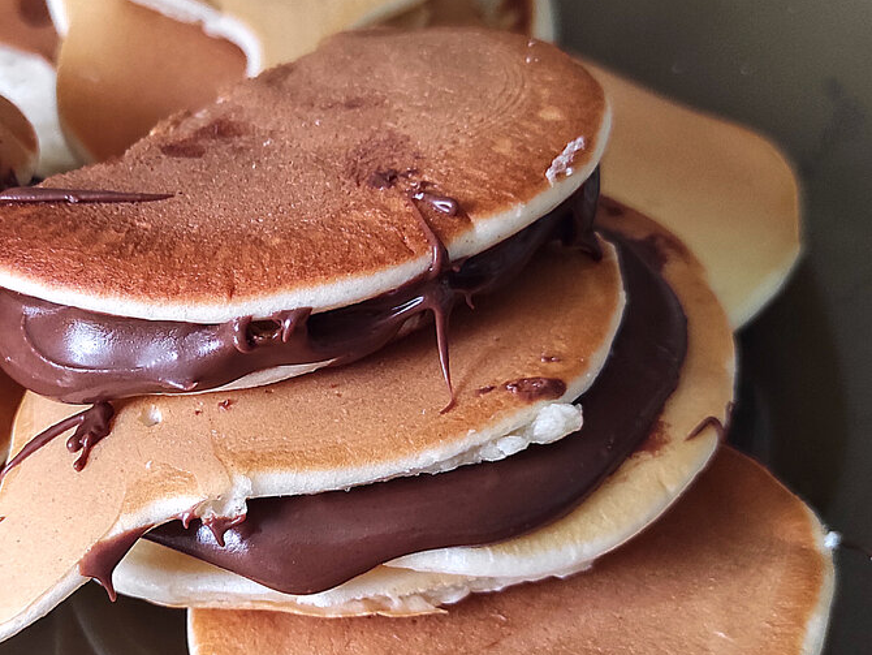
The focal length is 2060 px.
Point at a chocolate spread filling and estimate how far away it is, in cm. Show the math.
Position in the image: (270, 340)
Edges: (7, 367), (588, 241)
Apparent span = sqrt((588 - 7)^2 + (367 - 241)^2) = 595 px
Real span ≈ 7.3 cm
Distance from the camera = focal length * real span / apparent span = 2060 * 7.3 / 595 = 25.3 cm
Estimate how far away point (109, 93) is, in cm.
33.4
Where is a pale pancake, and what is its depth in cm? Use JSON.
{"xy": [292, 438], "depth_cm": 25.1}
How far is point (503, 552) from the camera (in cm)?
25.7
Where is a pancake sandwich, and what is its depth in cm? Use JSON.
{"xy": [296, 219], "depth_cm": 24.9}
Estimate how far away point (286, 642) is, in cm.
26.9
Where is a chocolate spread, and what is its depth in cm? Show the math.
Position in the image: (463, 492)
Edges: (247, 577), (683, 357)
Apparent span = sqrt((683 - 247)^2 + (577 - 357)^2) = 488 px
Real span ≈ 6.1 cm
Distance from the camera = focal length * real span / apparent span = 2060 * 6.1 / 488 = 25.8 cm
